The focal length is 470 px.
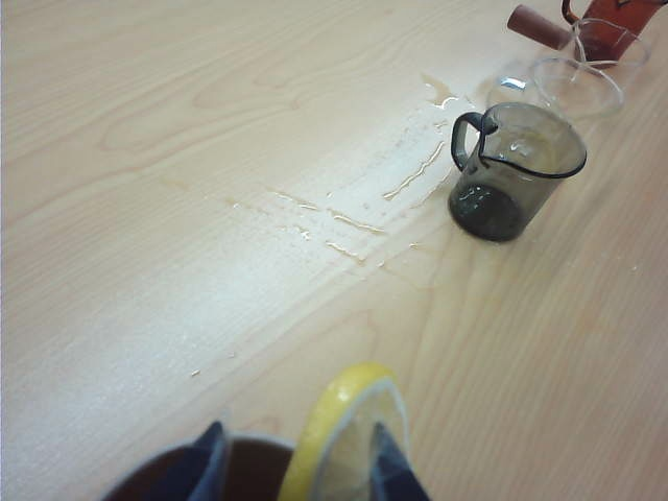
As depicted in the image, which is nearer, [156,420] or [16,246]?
[156,420]

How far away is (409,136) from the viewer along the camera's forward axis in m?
0.34

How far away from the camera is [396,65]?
385 millimetres

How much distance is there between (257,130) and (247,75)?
5.9 cm

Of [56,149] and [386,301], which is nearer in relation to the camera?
[386,301]

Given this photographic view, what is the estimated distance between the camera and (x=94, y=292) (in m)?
0.23

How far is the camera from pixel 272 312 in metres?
0.24

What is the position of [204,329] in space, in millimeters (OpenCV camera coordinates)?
(-67, 37, 229)

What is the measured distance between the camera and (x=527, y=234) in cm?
30.1

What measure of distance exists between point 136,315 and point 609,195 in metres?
0.31

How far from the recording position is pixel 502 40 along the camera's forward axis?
17.18 inches

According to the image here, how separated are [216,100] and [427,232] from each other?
0.17 meters

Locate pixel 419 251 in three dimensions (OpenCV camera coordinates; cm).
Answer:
(4.5, 0.0, 27.8)

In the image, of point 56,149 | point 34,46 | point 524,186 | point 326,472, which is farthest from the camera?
point 34,46

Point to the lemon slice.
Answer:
(340,432)

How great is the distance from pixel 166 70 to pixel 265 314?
0.20 metres

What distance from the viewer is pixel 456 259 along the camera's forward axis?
0.917 feet

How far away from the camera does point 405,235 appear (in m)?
0.28
